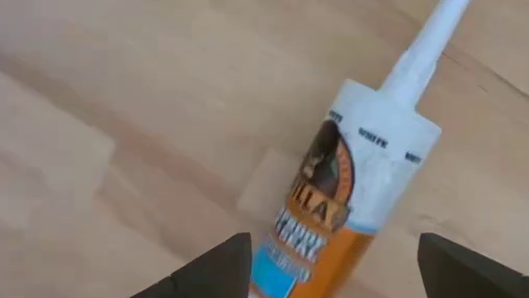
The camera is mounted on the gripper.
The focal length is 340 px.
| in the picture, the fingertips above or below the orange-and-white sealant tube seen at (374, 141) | Below. |
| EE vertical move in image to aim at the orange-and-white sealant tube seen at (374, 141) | Up. |
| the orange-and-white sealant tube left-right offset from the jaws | 1.5 centimeters right. |
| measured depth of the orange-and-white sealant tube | 12.7 centimeters. |
